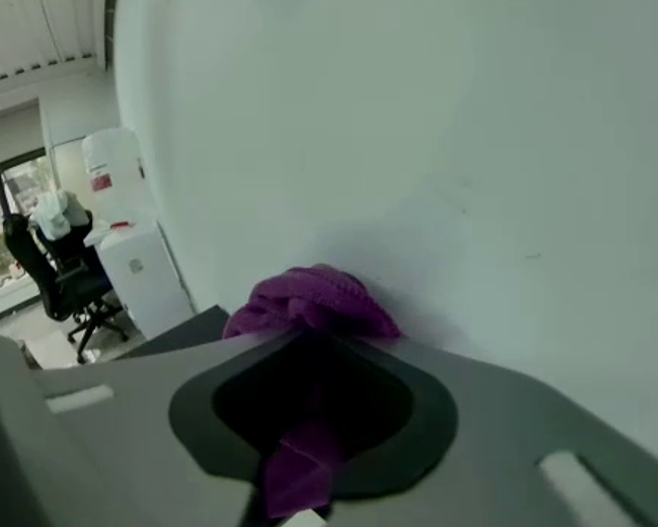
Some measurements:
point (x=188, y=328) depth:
41.3 centimeters
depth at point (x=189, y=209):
34.6 centimeters
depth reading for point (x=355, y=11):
5.8 centimeters
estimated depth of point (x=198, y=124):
19.2 centimeters
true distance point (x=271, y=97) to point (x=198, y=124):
14.2 centimeters
